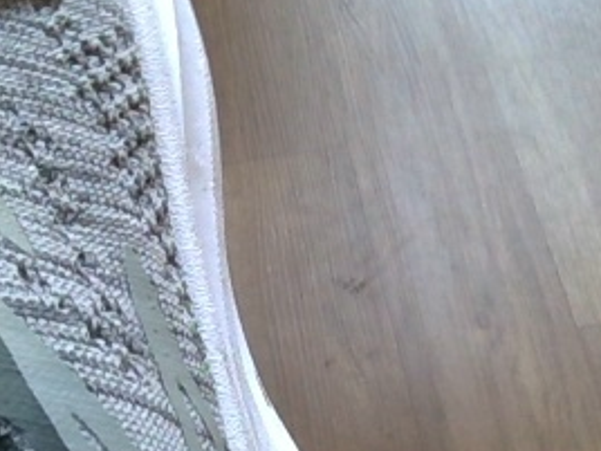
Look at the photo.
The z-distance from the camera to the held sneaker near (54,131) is 4.0 inches.
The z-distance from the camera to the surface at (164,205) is 4.3 inches.
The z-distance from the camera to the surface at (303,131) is 26.4 inches.
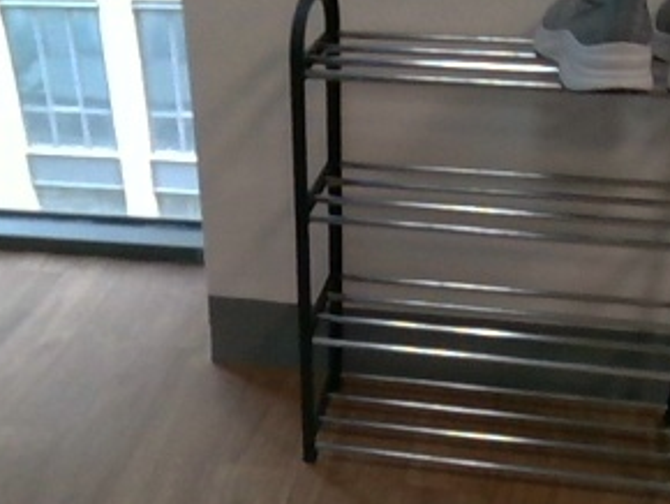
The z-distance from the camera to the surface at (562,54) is 33.9 inches.
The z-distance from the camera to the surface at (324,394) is 48.2 inches.
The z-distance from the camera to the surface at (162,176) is 70.5 inches.
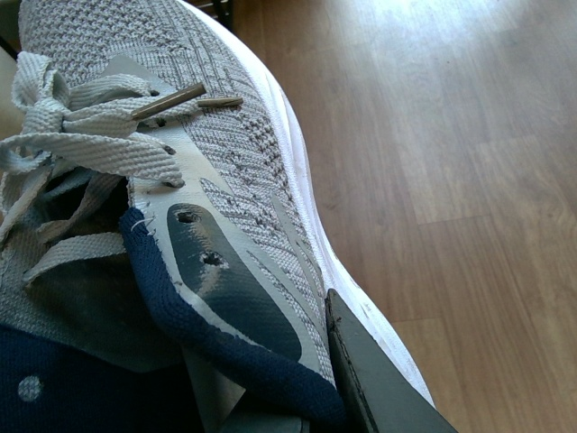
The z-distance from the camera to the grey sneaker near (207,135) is 3.9 inches.
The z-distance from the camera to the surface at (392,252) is 22.9 inches.
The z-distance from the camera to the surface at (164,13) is 5.1 inches.
